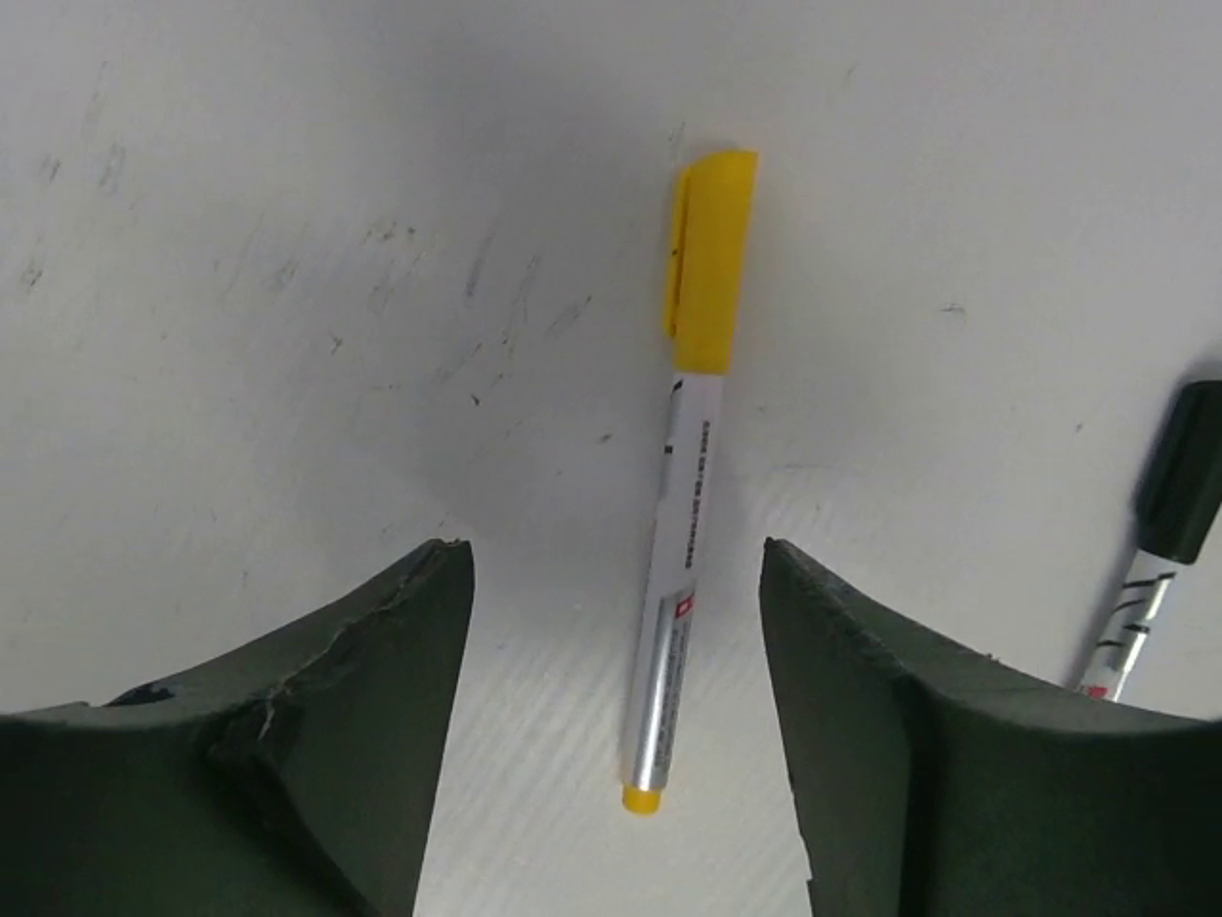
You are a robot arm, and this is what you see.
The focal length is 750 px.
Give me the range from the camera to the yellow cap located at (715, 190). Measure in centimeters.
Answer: 14.1 centimetres
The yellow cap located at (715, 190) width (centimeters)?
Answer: 1.4 centimetres
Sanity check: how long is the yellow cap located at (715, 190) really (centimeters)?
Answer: 4.1 centimetres
